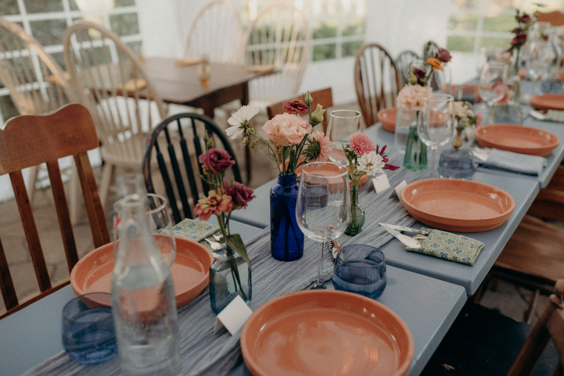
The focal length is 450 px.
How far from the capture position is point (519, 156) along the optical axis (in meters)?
1.48

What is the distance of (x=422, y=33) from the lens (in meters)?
5.46

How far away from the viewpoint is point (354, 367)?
681 mm

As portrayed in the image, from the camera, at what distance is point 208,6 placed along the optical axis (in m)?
3.34

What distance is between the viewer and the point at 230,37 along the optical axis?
3.62 meters

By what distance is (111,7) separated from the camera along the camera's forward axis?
3.34 metres

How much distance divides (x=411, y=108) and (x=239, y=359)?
40.7 inches

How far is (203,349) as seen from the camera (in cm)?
72

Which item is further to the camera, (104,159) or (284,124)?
(104,159)

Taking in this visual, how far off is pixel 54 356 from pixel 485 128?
1615 millimetres

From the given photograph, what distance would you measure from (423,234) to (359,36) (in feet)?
14.9

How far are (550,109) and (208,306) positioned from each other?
189 cm

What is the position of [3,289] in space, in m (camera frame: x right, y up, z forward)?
(-0.64, -0.23, 1.04)

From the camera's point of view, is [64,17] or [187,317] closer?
[187,317]

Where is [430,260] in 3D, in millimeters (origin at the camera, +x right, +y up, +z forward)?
(319, -156, 965)

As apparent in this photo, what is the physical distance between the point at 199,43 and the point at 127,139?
1.71 m

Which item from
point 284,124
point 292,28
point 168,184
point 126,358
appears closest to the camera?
point 126,358

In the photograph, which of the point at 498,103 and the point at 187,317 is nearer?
the point at 187,317

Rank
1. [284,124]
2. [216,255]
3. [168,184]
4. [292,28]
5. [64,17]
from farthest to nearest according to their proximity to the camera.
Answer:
[292,28]
[64,17]
[168,184]
[216,255]
[284,124]

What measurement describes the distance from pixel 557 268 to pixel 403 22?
4.43 meters

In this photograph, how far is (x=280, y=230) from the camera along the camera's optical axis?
3.11ft

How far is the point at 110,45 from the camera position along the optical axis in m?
3.43

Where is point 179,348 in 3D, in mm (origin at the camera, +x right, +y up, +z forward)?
(-155, -242, 680)
